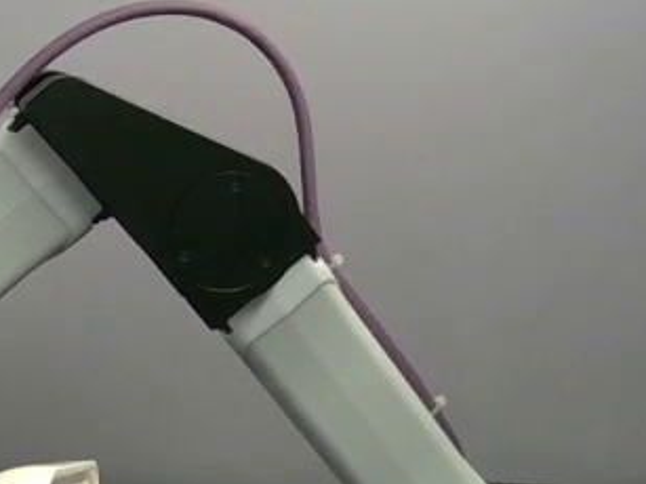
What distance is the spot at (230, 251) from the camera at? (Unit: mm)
366 millimeters
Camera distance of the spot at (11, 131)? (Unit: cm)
33.8 centimeters
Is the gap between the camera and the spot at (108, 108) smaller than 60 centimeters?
Yep
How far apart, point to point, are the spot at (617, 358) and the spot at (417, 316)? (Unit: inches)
6.5 inches
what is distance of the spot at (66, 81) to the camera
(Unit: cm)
33.3 centimeters
